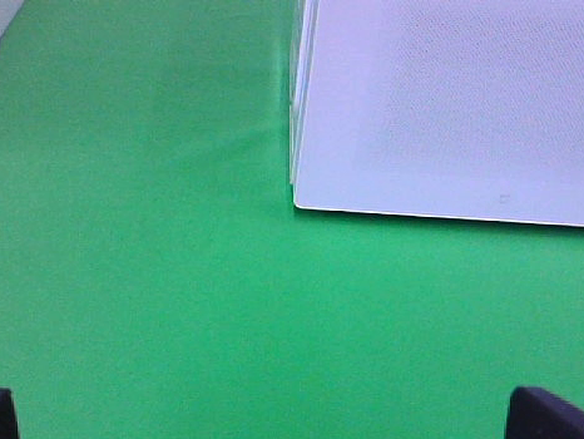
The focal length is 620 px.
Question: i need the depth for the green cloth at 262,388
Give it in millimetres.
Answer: 397 mm.

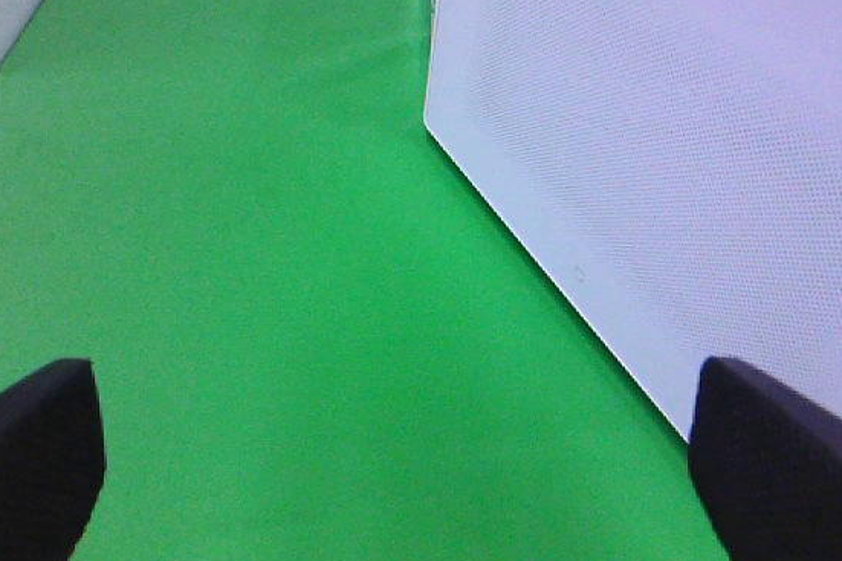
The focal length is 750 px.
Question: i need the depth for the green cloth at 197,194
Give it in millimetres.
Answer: 468 mm.

